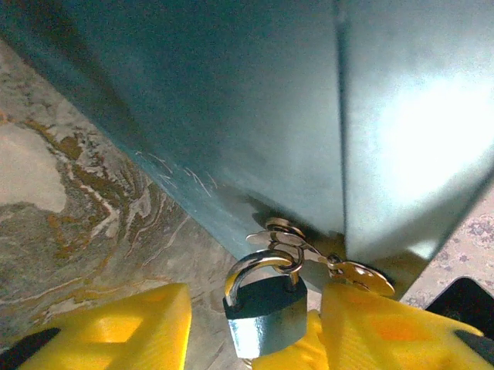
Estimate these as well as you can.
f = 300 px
How long is a straight line from the fingertips to the padlock at 266,316? No need to be exact.
Answer: 1 cm
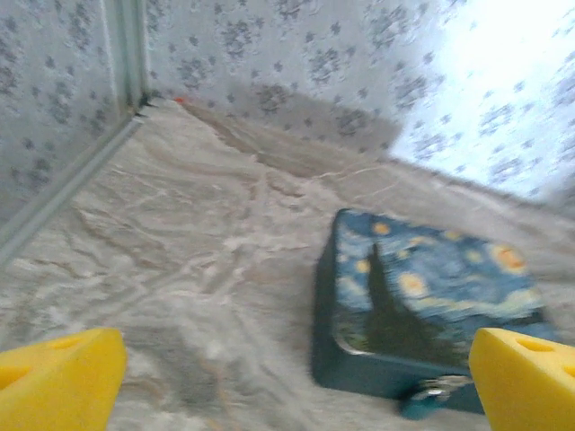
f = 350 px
How long is a straight line from the fingertips to the tin at 422,296? No need to be exact.
Answer: 19 cm
